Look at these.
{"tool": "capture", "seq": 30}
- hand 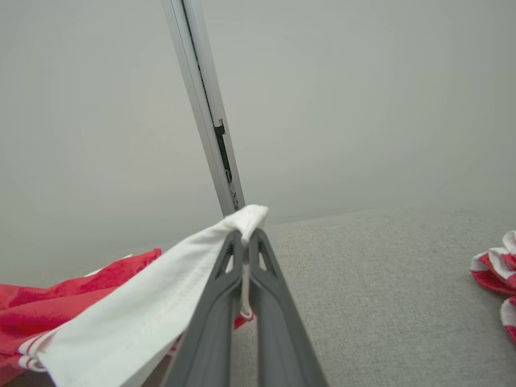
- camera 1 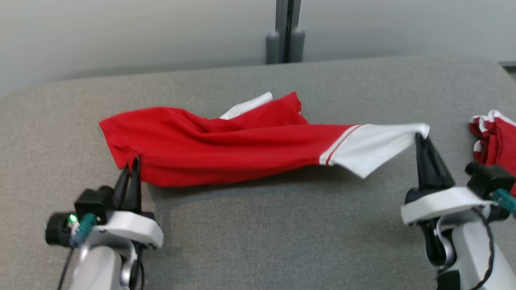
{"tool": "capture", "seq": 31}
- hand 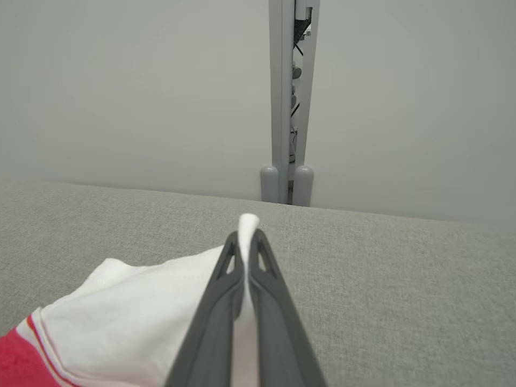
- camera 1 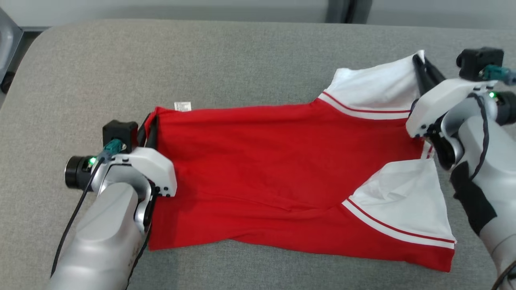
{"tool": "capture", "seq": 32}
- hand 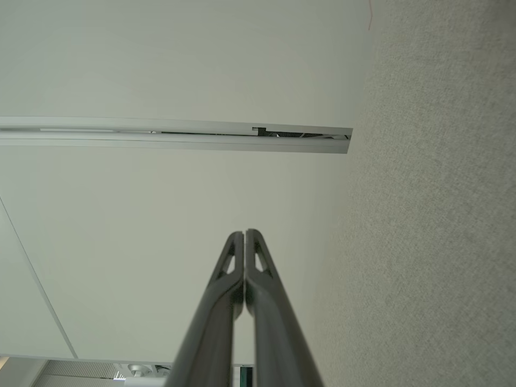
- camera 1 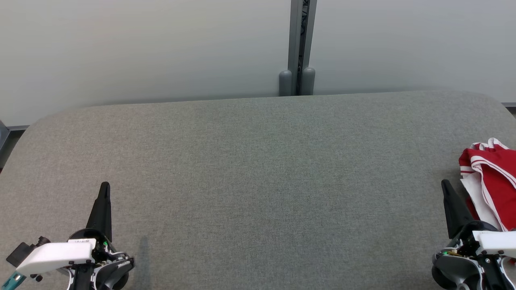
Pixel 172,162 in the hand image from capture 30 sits 65.5 centimeters from the camera.
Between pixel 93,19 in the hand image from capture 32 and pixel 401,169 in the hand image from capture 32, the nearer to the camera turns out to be pixel 401,169 in the hand image from capture 32.
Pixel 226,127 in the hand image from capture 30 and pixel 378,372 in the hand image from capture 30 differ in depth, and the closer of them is pixel 378,372 in the hand image from capture 30.
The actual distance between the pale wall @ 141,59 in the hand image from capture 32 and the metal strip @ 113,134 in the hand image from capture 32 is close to 16.7 centimeters.
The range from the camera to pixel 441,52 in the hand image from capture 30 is 57.8 centimeters.
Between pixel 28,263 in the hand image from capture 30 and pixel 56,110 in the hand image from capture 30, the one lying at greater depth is pixel 28,263 in the hand image from capture 30.
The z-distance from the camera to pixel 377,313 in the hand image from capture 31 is 18.3 centimeters.
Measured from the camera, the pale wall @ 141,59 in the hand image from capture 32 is 50.6 centimeters away.
